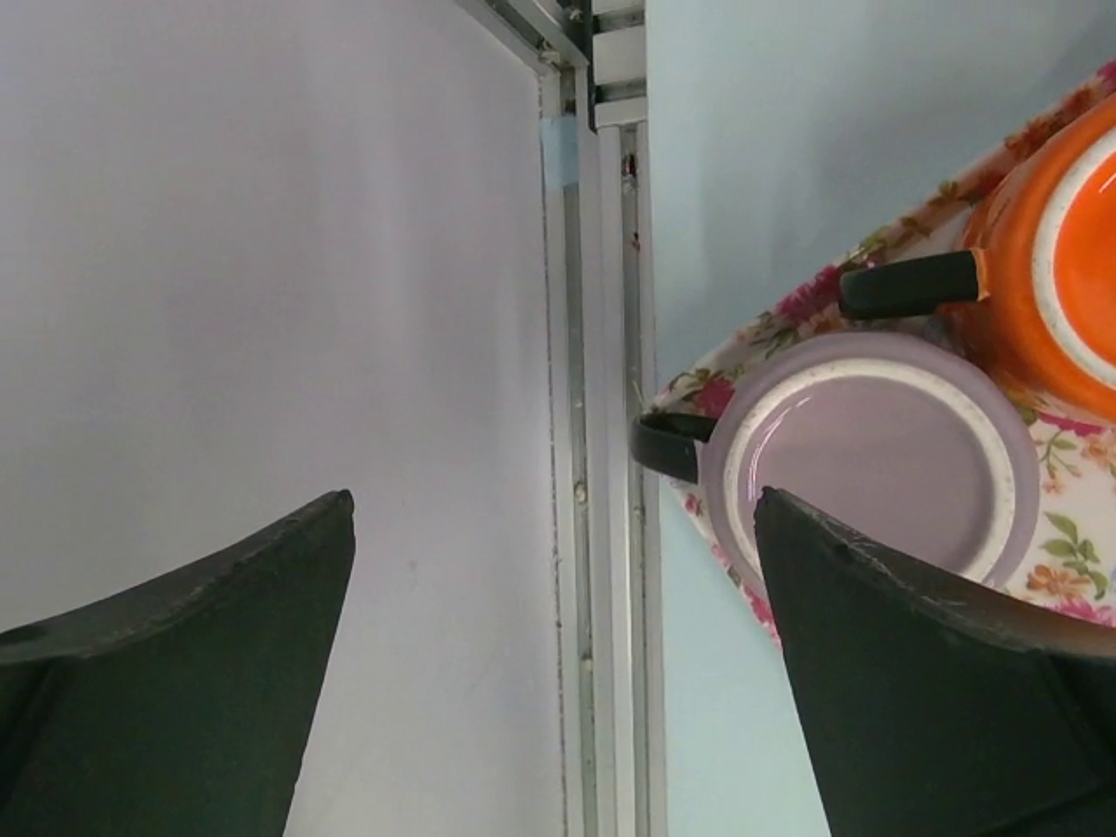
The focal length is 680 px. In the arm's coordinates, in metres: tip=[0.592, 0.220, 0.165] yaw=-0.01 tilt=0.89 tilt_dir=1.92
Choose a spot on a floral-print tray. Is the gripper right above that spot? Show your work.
Floral-print tray: at (1068, 571)
Spot straight below the gripper: (658, 461)
Gap right in the picture ≈ 0.128 m
Gap up in the picture ≈ -0.041 m
Picture right, in the arm's axes = (cos(yaw), sin(yaw)) = (cos(-0.01), sin(-0.01)) = (1.000, -0.010)
Picture up, in the arm's axes = (-sin(yaw), cos(yaw)) = (0.010, 1.000)
Move = gap right × picture right + gap up × picture up = 0.128 × (1.000, -0.010) + (-0.041) × (0.010, 1.000) = (0.128, -0.042) m
New position = tip + move = (0.592, 0.220) + (0.128, -0.042) = (0.720, 0.178) m
Distance to move = √(0.128² + (-0.042)²) = 0.135 m
Lined up (within 0.02 m)? 0.135 ≥ 0.02, so no
